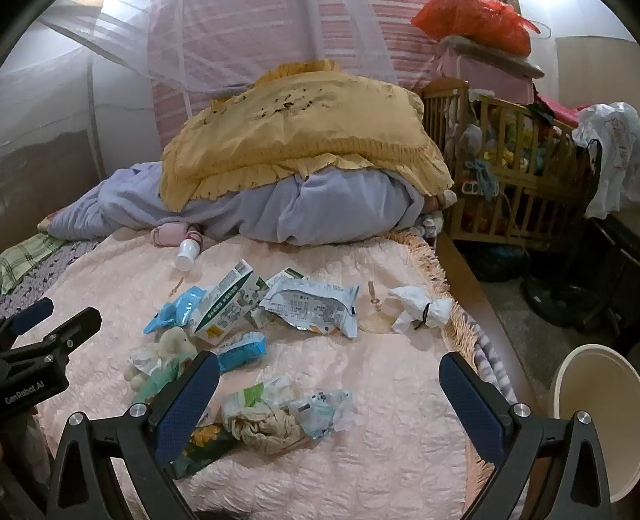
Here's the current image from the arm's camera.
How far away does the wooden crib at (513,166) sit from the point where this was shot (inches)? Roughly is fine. Around 31 inches
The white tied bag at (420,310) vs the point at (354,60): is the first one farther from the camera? Nope
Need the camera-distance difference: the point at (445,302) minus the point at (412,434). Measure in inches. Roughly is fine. Around 4 inches
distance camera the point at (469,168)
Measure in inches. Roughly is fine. Around 32 inches
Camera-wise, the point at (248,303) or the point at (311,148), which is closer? The point at (248,303)
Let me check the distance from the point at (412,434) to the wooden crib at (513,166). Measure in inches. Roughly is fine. Around 42 inches
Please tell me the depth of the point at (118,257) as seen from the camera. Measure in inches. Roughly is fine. Around 23 inches
